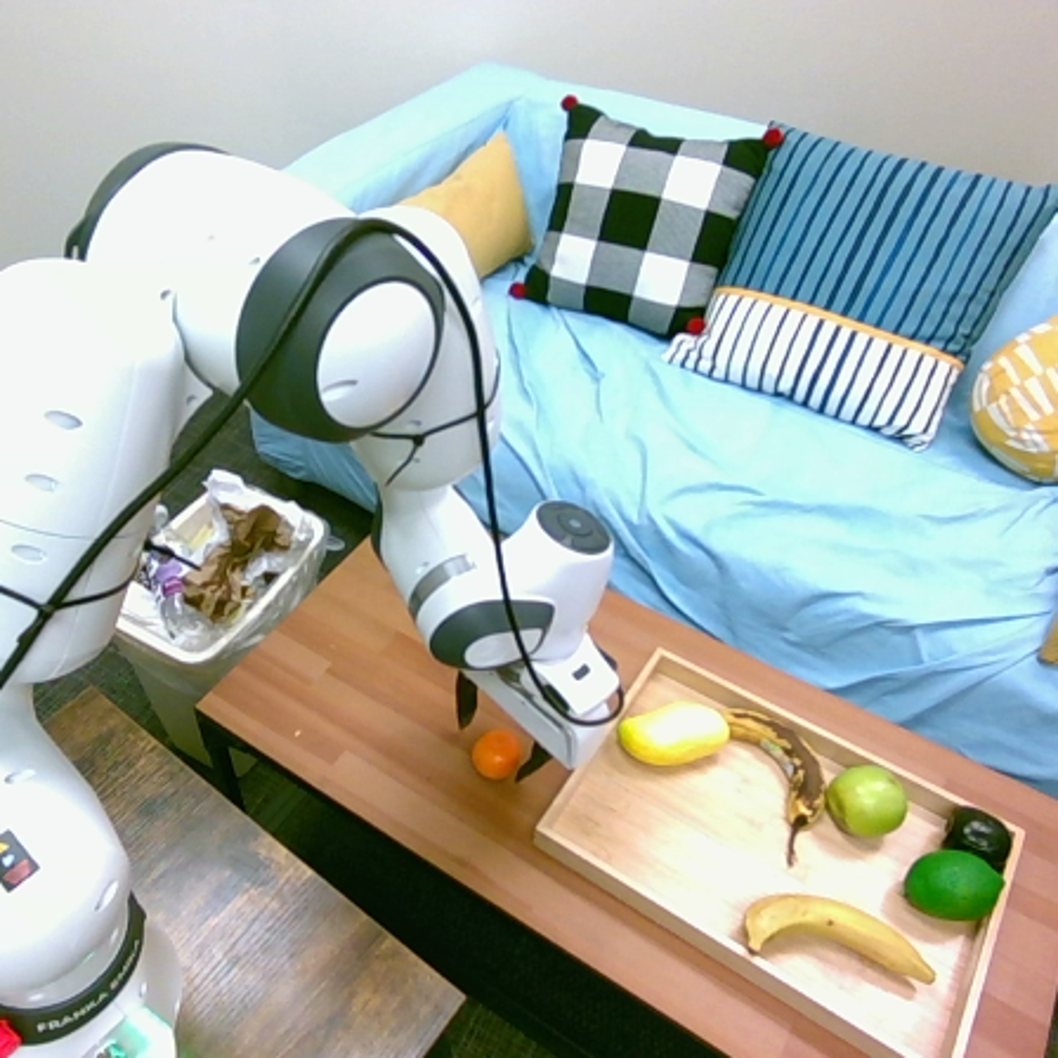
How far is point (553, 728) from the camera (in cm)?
93.8
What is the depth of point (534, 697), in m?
0.945
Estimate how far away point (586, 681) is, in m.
0.890
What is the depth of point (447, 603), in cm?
79.6
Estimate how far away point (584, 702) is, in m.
0.879
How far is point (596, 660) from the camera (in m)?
0.907
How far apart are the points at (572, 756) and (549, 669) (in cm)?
10.8
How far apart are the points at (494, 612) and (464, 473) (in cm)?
20.2
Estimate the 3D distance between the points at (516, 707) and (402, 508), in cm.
27.5
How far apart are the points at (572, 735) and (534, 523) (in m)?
0.231
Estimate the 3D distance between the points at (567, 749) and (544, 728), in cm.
3.1
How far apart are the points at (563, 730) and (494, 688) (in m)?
0.089
